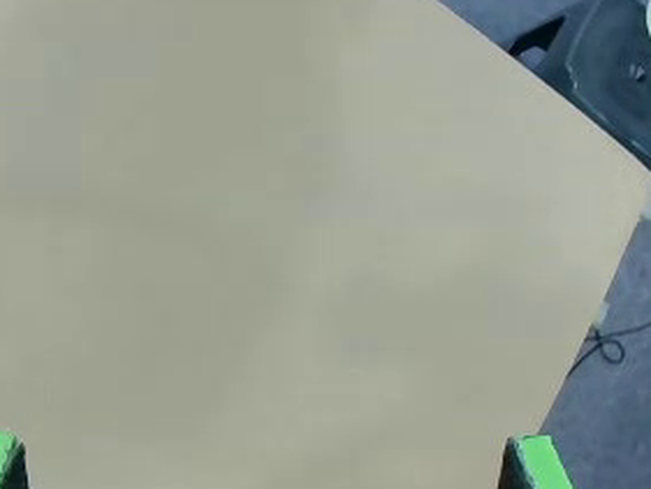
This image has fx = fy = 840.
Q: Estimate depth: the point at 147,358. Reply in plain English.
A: Looks like 23.5 inches.
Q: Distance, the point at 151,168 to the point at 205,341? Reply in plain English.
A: It's about 5.4 inches.
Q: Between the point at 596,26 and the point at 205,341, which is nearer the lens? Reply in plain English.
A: The point at 205,341 is nearer the lens.
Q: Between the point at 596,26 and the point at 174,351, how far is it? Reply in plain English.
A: They're about 41.2 inches apart.
